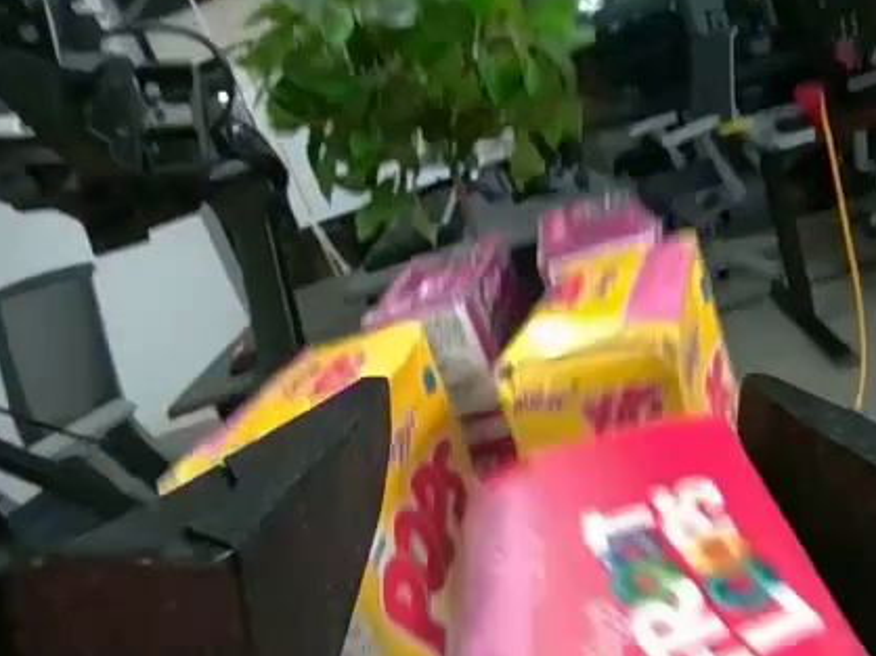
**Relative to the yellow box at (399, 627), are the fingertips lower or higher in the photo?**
higher

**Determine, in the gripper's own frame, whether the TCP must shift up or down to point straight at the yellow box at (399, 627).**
down

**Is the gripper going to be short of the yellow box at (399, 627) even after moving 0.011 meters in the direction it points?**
yep

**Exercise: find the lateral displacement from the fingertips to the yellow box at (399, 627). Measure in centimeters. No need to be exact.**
4 left

